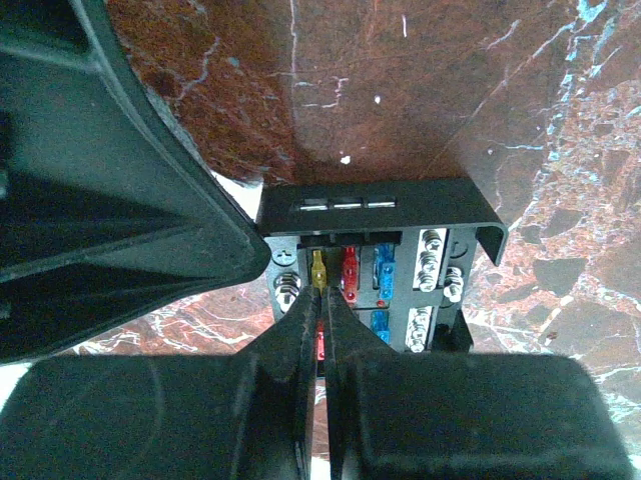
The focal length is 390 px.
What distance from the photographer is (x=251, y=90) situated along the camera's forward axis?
0.133 metres

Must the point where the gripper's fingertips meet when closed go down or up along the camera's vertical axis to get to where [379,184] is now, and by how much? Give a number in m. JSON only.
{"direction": "up", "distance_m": 0.041}

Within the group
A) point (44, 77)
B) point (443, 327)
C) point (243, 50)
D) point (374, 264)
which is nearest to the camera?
point (44, 77)

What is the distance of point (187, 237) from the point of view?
4.07 inches

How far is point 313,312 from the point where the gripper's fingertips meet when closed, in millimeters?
40

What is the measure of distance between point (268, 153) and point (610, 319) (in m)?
0.200

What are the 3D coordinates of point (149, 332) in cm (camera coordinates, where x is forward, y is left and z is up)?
(20.8, 9.2, -4.8)

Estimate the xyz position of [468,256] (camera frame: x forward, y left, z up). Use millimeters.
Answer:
(161, -59, -5)

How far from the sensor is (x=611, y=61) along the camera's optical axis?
0.129 meters

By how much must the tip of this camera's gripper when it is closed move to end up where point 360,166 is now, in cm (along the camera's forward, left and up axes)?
(0.2, -2.0, 4.8)

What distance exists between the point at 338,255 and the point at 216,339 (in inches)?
4.05

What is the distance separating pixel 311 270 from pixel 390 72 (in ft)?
0.246

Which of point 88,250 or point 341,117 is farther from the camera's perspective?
point 341,117

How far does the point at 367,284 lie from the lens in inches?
6.11

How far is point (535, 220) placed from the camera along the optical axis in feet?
0.552

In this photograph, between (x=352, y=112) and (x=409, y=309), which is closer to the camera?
(x=352, y=112)

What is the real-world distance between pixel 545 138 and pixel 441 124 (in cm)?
4.1

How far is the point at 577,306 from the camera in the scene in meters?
0.202

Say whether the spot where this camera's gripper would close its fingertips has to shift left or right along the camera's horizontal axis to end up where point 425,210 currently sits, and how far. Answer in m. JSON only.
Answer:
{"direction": "right", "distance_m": 0.041}

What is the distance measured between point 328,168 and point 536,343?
0.162m

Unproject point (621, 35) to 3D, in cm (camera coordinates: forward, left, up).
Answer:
(12.4, -9.5, 6.6)

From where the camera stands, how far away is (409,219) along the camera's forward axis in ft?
0.433

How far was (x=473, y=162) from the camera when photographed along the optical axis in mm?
151

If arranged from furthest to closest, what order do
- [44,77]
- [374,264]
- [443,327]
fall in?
[443,327] > [374,264] > [44,77]

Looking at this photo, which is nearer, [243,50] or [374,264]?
[243,50]

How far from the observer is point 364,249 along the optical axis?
144 millimetres

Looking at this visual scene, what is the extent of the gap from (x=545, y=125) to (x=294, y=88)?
3.60 inches
